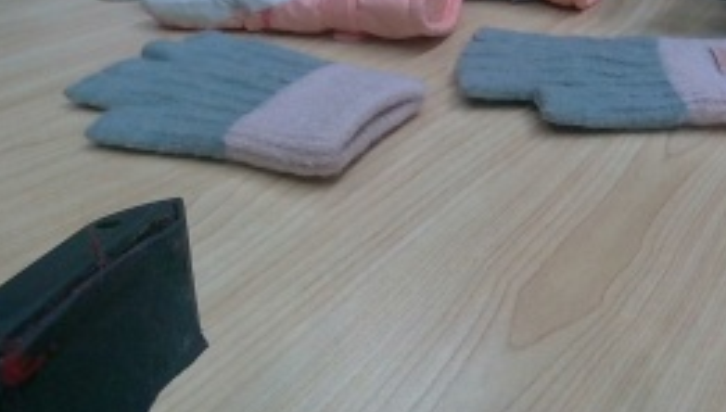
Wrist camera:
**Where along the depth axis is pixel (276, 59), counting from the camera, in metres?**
0.314 m

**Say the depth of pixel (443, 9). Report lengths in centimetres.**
35.3 cm

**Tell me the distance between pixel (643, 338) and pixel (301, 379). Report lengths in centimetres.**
9.6 cm

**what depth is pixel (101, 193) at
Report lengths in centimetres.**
24.0 cm

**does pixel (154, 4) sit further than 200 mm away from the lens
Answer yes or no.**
Yes

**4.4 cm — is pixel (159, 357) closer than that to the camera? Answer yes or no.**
No

